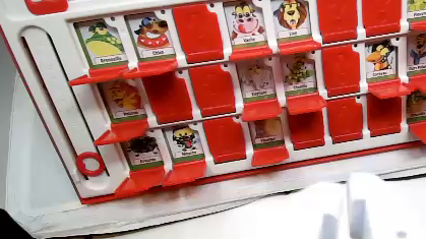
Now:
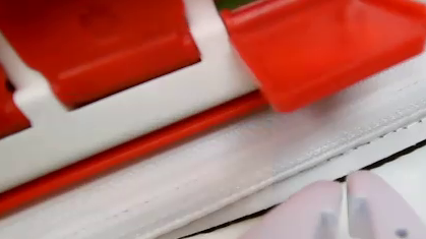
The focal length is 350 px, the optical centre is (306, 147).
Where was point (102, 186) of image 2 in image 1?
[364, 157]
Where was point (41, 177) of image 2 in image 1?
[354, 151]
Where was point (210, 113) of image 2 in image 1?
[396, 145]
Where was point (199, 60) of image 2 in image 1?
[400, 132]
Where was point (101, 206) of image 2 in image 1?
[362, 162]
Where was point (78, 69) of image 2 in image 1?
[376, 129]
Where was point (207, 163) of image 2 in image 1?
[390, 158]
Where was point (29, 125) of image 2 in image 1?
[362, 138]
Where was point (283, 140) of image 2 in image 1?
[411, 157]
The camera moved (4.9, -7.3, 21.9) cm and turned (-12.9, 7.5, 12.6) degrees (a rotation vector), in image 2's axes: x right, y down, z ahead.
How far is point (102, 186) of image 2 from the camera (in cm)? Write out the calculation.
In image 1: (364, 157)
Lens distortion: small
With the camera's turn undone = (364, 157) rotated by (12.9, -7.5, -12.6) degrees = (311, 70)
Parallax in x = 311 - 102 = 209 px
Pixels from centre = 311 - 306 = 5 px
Depth = (focal length · move right - pixels from centre · move ahead) / parallax = (350 · 4.9 - 5 · 21.9) / 209 = (1715 - 109.5) / 209 = 1605.5 / 209 = 7.7 cm
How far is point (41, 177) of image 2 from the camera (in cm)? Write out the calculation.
In image 1: (354, 151)
Lens distortion: small
With the camera's turn undone = (354, 151) rotated by (12.9, -7.5, -12.6) degrees = (300, 66)
Parallax in x = 300 - 41 = 259 px
Pixels from centre = 300 - 306 = -6 px
Depth = (focal length · move right - pixels from centre · move ahead) / parallax = (350 · 4.9 - (-6) · 21.9) / 259 = (1715 - (-131.4)) / 259 = 1846.4 / 259 = 7.1 cm
